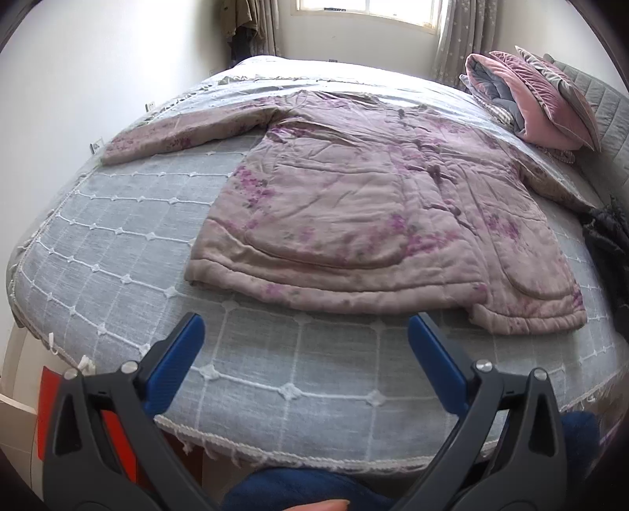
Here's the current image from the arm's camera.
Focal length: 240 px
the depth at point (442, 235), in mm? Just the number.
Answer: 254
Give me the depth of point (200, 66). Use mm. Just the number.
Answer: 1487
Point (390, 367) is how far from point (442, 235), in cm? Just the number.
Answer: 16.5
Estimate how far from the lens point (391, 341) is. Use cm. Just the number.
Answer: 19.9
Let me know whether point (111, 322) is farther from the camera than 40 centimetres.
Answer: No
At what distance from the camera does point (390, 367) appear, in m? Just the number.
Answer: 0.183
